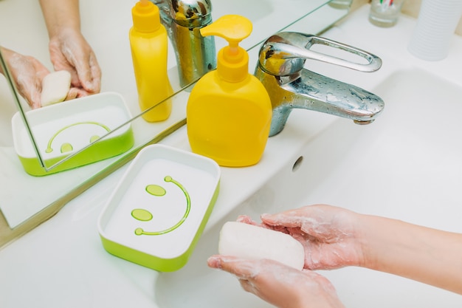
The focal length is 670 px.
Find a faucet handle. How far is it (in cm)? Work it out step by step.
Location: (298, 51)
Endpoints: (260, 51), (381, 60)
Apparent size = sqrt((381 - 260)**2 + (60 - 51)**2) = 121 px
Physical size ~ 13.2 cm
Distance = focal length * physical size / apparent size = 670 * 13.2 / 121 = 73.1 cm
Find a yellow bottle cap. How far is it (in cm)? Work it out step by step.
Location: (233, 51)
Endpoints: (227, 15), (235, 81)
Apparent size = sqrt((235 - 227)**2 + (81 - 15)**2) = 66 px
Physical size ~ 6.6 cm
Distance = focal length * physical size / apparent size = 670 * 6.6 / 66 = 67.0 cm
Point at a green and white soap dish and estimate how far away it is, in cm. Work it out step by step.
Location: (160, 207)
Endpoints: (125, 258), (197, 155)
Apparent size = sqrt((197 - 125)**2 + (258 - 155)**2) = 126 px
Physical size ~ 13.2 cm
Distance = focal length * physical size / apparent size = 670 * 13.2 / 126 = 70.2 cm
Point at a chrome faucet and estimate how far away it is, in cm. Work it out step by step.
Location: (312, 83)
Endpoints: (257, 63), (383, 104)
Apparent size = sqrt((383 - 257)**2 + (104 - 63)**2) = 133 px
Physical size ~ 14.6 cm
Distance = focal length * physical size / apparent size = 670 * 14.6 / 133 = 73.5 cm
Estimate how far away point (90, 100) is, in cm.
73.1
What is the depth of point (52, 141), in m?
0.705
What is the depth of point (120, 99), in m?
0.748
